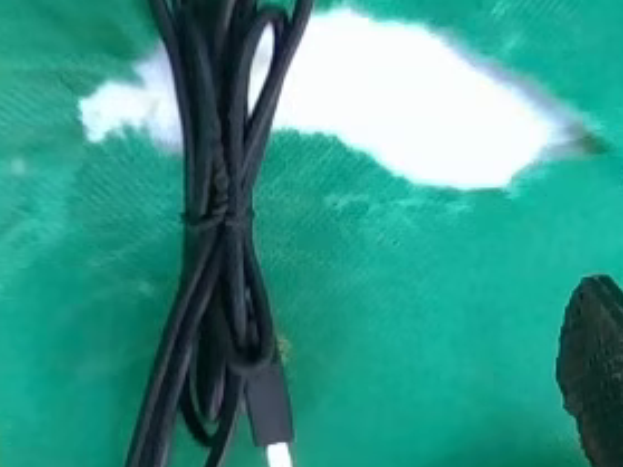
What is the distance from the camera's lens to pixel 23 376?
0.188m

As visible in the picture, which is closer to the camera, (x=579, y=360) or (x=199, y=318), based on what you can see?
(x=579, y=360)

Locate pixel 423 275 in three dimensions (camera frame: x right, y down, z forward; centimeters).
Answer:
(2.3, 0.9, 21.0)

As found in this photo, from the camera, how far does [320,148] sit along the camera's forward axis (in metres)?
0.199

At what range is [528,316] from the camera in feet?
0.718

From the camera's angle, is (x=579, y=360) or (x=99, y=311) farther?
(x=99, y=311)

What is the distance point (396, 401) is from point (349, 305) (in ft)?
0.080

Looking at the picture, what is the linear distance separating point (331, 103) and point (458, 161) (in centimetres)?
3.0

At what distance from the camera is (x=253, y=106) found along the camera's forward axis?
191 millimetres

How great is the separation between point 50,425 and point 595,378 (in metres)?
0.106

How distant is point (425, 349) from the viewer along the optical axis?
21.3 cm

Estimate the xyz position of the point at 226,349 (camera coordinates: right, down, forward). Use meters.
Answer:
(-0.017, 0.023, 0.194)

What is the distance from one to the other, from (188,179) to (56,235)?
0.092 ft

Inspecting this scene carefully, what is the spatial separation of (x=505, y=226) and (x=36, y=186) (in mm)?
98

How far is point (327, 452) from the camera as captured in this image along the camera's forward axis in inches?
8.28

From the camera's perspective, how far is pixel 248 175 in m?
0.189

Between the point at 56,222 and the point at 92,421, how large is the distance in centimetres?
4.2

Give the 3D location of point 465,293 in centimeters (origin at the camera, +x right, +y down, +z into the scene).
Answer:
(3.2, 1.3, 21.3)

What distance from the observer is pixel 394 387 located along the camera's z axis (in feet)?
0.697

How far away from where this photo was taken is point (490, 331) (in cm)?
21.7
